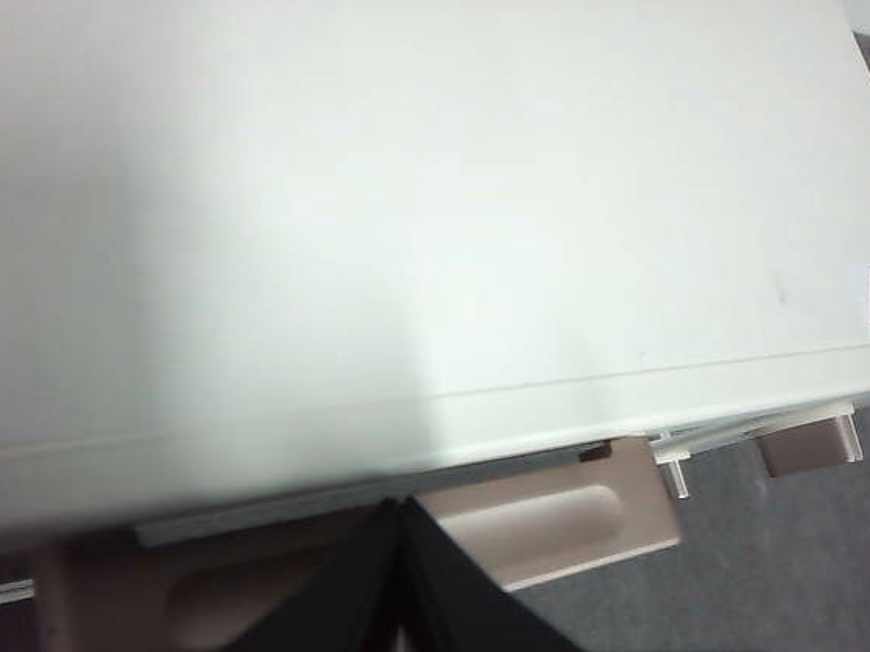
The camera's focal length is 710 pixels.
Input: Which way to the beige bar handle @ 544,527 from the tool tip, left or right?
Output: right
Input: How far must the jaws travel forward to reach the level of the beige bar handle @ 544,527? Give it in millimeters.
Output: 27 millimeters
